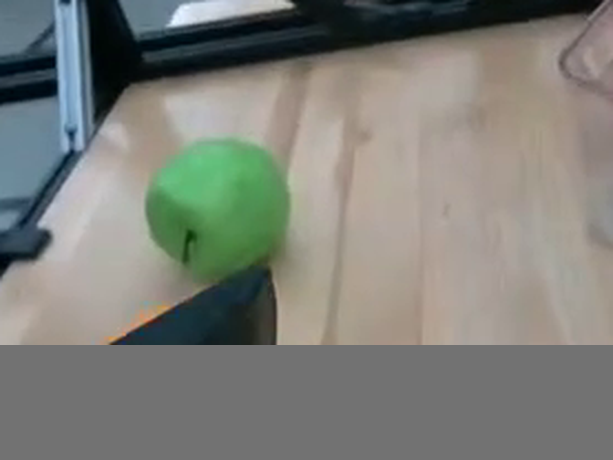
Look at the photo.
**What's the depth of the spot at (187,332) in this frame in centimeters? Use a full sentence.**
The distance between the lens and the spot at (187,332) is 8.2 cm.

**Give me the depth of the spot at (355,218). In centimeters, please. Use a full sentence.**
The spot at (355,218) has a depth from the camera of 44.7 cm.

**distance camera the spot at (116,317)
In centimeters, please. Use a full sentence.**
The estimated depth of the spot at (116,317) from the camera is 43.3 cm.

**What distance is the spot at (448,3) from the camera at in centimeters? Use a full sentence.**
The spot at (448,3) has a depth from the camera of 63.8 cm.

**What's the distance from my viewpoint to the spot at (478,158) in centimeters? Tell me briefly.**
The depth of the spot at (478,158) is 46.3 cm.

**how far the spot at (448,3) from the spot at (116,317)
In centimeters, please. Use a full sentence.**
A straight line from the spot at (448,3) to the spot at (116,317) would be 39.7 cm long.

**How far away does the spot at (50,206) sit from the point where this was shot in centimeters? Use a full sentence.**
The spot at (50,206) appears at a camera distance of 55.6 cm.

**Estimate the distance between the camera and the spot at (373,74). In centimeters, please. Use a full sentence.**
Judging by eye, the spot at (373,74) is 59.8 cm from the camera.

